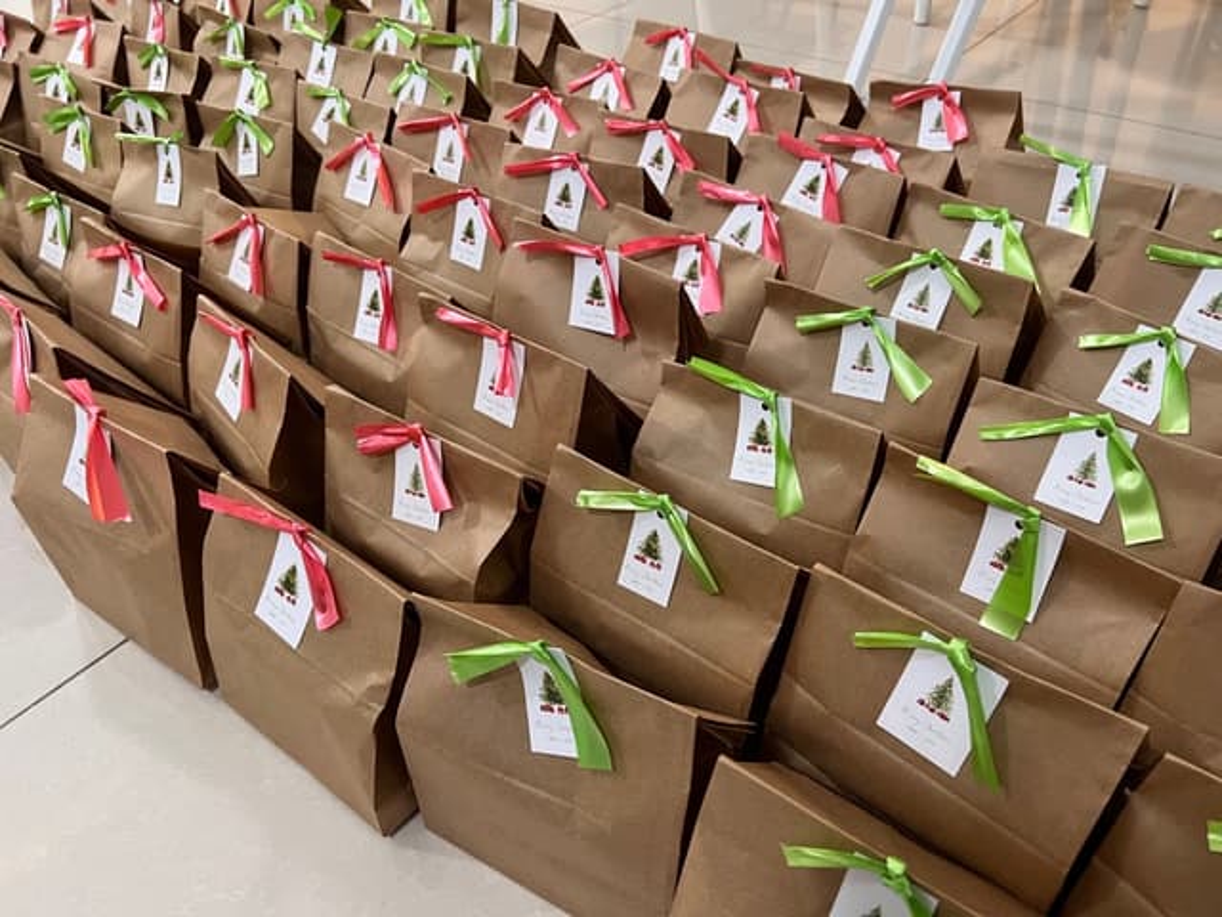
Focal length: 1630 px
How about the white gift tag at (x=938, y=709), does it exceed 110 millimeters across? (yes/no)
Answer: No.
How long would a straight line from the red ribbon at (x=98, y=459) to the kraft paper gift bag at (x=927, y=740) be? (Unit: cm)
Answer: My estimate is 60.7 centimeters.
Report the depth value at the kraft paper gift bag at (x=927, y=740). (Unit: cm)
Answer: Looks like 94.5 centimeters.
